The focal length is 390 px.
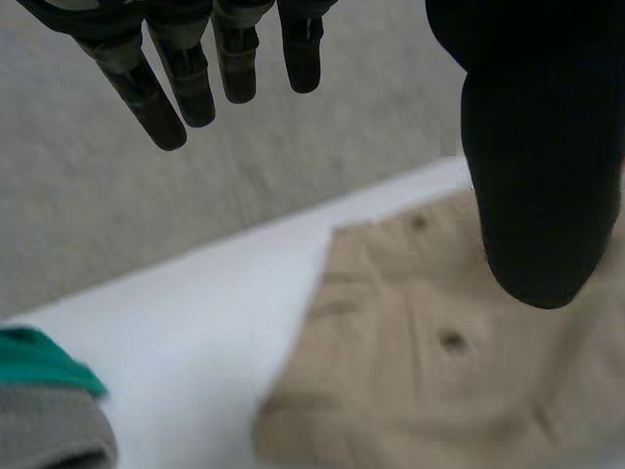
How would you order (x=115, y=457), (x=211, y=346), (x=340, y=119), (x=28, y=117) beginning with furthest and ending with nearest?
(x=340, y=119)
(x=28, y=117)
(x=211, y=346)
(x=115, y=457)

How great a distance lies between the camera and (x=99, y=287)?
2.086ft

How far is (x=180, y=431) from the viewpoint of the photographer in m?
0.275

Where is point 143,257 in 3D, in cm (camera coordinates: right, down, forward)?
(-28.9, 4.0, 66.4)

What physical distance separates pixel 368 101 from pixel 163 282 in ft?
1.765

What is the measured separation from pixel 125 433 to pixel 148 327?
17.4cm

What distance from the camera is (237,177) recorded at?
71.4 cm

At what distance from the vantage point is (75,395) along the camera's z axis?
0.294 meters

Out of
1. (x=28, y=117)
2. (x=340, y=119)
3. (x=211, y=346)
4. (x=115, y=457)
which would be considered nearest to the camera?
(x=115, y=457)

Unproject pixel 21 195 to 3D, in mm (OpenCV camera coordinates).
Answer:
(-429, -58, 569)

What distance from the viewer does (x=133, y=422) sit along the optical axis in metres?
0.294

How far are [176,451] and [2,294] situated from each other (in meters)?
0.497

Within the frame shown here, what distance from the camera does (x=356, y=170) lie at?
829mm

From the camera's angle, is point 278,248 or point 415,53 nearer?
point 278,248

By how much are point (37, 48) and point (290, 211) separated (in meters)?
0.465

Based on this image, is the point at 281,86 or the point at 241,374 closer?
the point at 241,374

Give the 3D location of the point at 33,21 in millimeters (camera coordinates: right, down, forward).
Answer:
(-389, -297, 541)

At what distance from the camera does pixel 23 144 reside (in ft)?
1.837

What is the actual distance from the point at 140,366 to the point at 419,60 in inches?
31.69

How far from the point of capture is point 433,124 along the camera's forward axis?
90.3 centimetres

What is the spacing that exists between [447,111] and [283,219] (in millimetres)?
479

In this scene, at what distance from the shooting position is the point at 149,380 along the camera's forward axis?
342 millimetres

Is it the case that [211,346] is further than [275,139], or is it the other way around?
[275,139]
